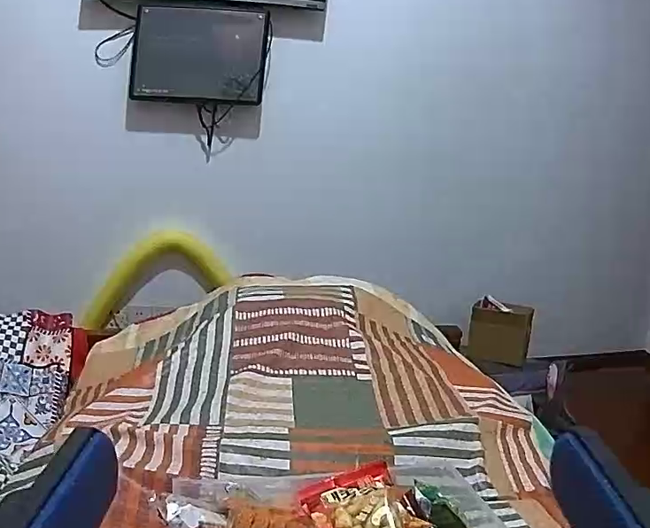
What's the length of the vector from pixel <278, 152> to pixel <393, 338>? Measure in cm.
Estimated: 97.0 centimetres.
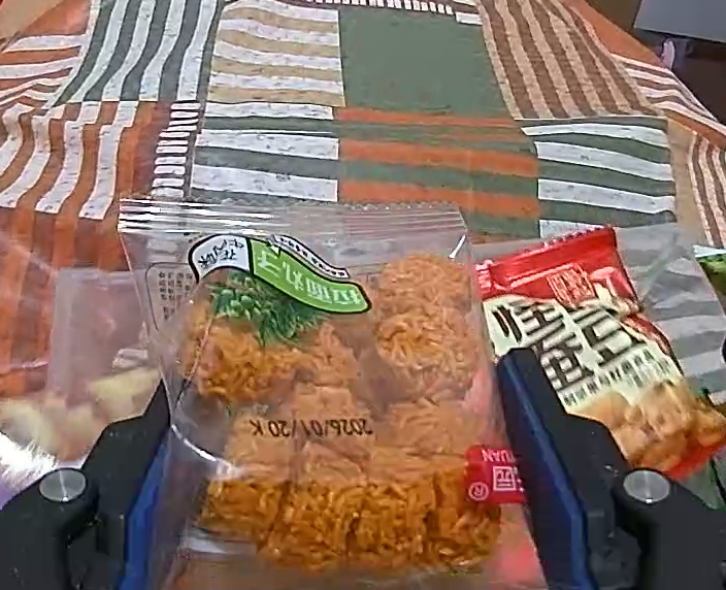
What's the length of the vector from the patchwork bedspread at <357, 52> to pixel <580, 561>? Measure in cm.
Estimated: 38.8 centimetres.
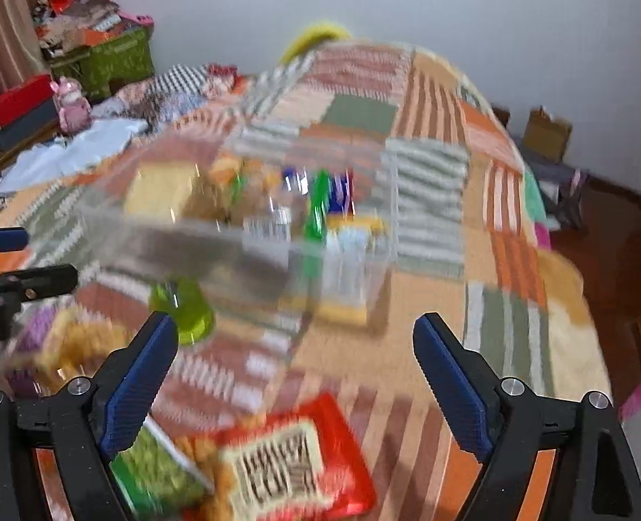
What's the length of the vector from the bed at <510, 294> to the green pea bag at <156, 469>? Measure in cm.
Estimated: 30.4 centimetres.
